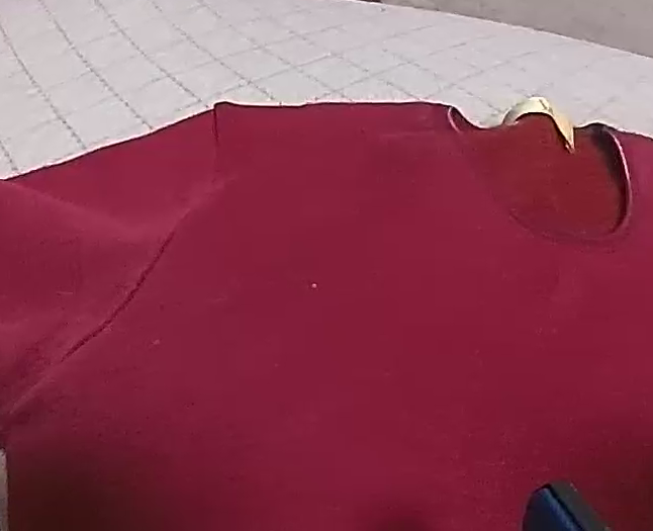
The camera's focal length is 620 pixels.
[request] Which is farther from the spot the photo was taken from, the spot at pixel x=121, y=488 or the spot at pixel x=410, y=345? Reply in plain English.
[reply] The spot at pixel x=410, y=345 is the farther one.
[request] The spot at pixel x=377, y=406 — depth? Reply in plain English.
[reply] Around 168 millimetres.
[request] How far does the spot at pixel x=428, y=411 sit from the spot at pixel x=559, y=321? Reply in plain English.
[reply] ~66 millimetres
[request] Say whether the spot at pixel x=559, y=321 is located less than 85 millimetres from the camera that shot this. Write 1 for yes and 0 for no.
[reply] 0
